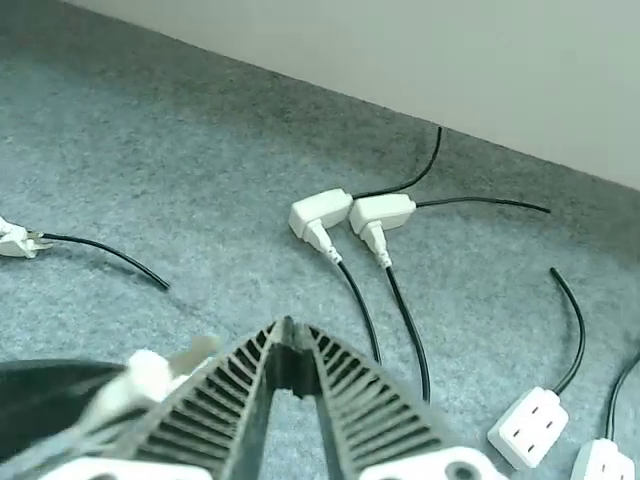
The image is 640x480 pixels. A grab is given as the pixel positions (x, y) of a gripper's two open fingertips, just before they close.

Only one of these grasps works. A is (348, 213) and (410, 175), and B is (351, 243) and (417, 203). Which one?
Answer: B

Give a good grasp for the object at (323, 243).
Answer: [[340, 284], [357, 194]]

